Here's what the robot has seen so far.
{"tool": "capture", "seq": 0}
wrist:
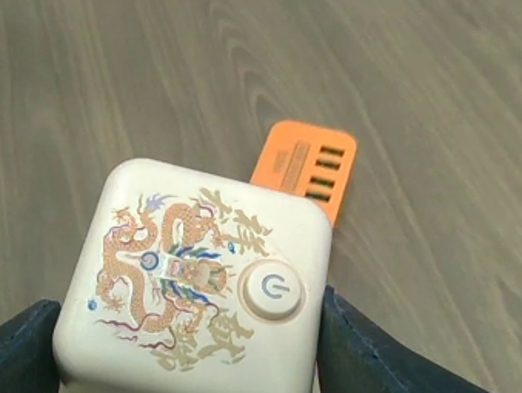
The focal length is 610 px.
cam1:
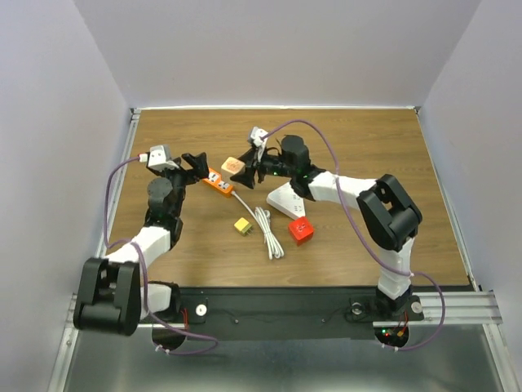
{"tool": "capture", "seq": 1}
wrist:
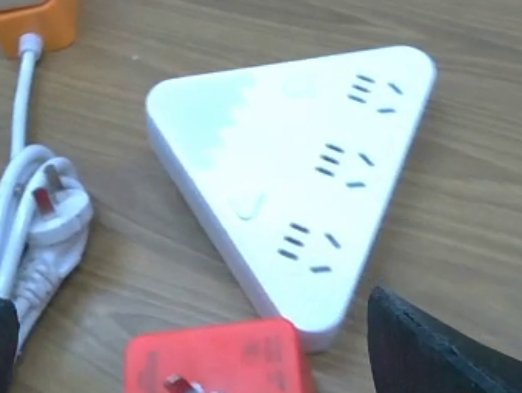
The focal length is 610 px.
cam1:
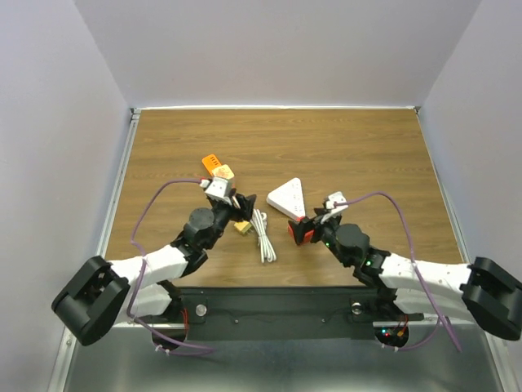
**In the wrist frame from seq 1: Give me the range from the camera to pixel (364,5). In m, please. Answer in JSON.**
{"answer_m": 0.362}

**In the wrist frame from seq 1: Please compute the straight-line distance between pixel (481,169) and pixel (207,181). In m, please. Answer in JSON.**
{"answer_m": 0.131}

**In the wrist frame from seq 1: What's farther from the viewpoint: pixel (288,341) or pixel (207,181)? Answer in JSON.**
{"answer": "pixel (207,181)"}

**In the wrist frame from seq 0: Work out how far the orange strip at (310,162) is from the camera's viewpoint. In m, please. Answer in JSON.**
{"answer_m": 0.331}

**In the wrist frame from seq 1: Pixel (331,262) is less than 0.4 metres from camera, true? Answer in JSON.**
{"answer": true}

